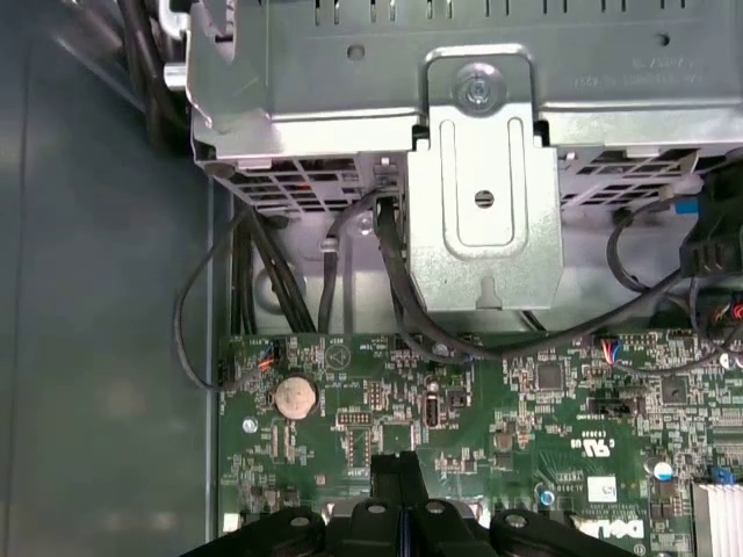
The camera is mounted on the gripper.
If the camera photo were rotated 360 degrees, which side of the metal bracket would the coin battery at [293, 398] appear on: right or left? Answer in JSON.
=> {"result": "left"}
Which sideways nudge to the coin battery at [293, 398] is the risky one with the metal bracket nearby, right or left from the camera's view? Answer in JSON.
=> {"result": "right"}
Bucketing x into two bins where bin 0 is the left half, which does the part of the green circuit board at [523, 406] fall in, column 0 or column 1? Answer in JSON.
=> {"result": "column 1"}
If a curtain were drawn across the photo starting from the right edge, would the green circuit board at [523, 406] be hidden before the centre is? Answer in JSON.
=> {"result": "yes"}
